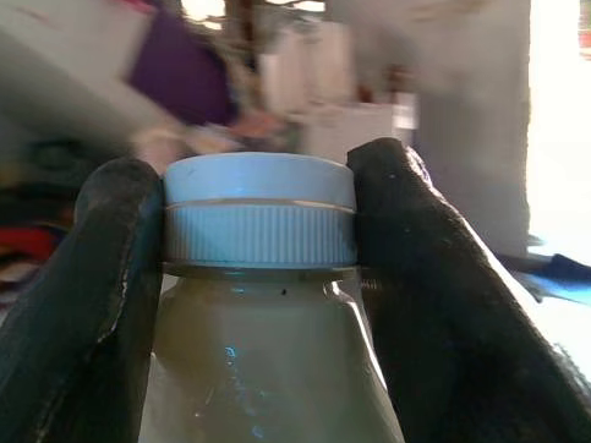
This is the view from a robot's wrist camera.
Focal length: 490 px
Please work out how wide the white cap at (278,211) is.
The true width of the white cap at (278,211) is 1.9 cm.
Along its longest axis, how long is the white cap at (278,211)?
Along its longest axis, the white cap at (278,211) measures 3.3 cm.
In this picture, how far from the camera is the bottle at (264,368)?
The z-distance from the camera to the bottle at (264,368) is 7.8 cm.
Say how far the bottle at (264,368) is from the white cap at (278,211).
Taking depth into account, the bottle at (264,368) and the white cap at (278,211) are 2.5 cm apart.
